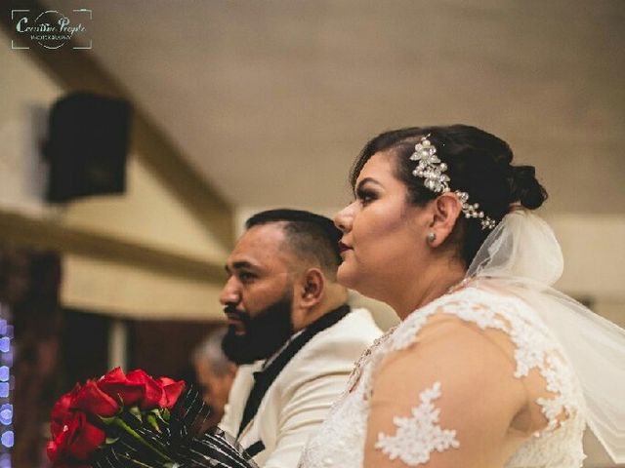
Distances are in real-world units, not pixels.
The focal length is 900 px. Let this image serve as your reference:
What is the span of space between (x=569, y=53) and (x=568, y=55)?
0.01m

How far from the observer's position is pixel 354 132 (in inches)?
211

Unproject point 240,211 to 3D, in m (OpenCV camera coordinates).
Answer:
(-0.53, -0.17, 6.68)

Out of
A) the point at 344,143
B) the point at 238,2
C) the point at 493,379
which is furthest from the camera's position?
the point at 344,143

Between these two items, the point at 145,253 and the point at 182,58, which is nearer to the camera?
the point at 182,58

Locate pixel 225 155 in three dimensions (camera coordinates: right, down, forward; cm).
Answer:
(-59, -53, 608)

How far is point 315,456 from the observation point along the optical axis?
4.64 ft

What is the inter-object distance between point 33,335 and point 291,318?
118 inches

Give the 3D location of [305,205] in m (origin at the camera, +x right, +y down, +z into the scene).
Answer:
(-0.05, -0.19, 5.80)

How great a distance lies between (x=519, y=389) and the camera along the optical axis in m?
1.23

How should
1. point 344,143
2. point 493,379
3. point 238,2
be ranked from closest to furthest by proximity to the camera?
point 493,379 → point 238,2 → point 344,143

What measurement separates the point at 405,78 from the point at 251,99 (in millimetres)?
957

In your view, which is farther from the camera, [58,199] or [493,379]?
[58,199]

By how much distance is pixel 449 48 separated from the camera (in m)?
4.66

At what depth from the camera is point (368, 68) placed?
491cm

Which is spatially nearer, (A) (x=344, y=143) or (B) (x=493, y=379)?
(B) (x=493, y=379)

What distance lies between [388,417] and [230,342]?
124 cm

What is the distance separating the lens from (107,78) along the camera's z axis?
5.45 meters

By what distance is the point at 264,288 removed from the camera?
93.8 inches

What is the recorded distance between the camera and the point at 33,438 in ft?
16.1

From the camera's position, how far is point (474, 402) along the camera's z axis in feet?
3.87

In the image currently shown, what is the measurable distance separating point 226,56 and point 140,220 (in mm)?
1551

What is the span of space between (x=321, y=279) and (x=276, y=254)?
0.46ft
